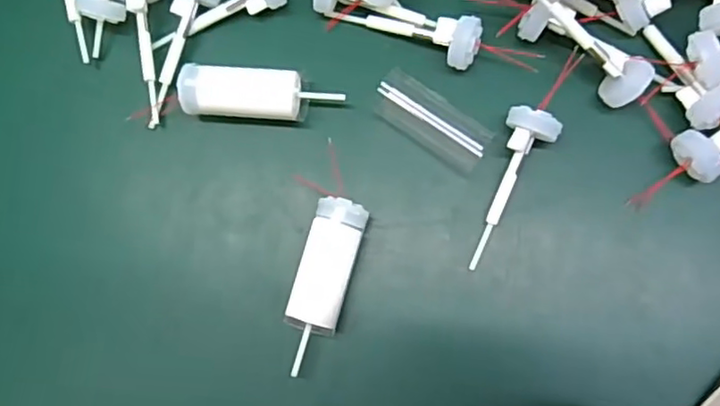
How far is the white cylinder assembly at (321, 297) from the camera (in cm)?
25.0
